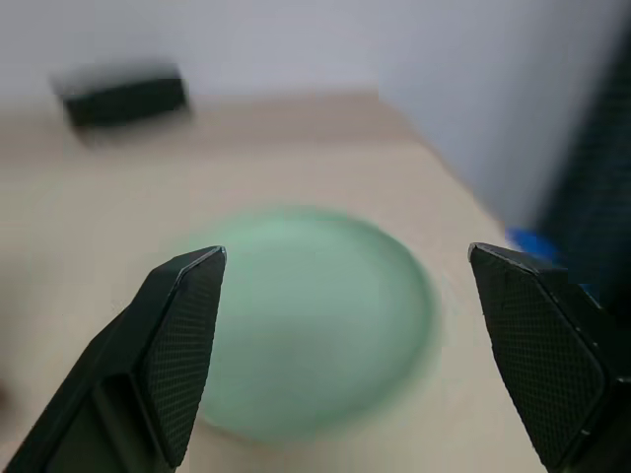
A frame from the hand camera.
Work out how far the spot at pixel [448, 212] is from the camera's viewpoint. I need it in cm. 36.9 cm.
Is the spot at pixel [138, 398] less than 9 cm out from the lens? Yep.
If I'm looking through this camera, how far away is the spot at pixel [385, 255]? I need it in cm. 30.6 cm.
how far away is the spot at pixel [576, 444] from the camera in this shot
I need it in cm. 6.4 cm.
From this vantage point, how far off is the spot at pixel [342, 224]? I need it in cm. 33.0 cm.
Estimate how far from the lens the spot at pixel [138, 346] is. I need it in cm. 6.0 cm.
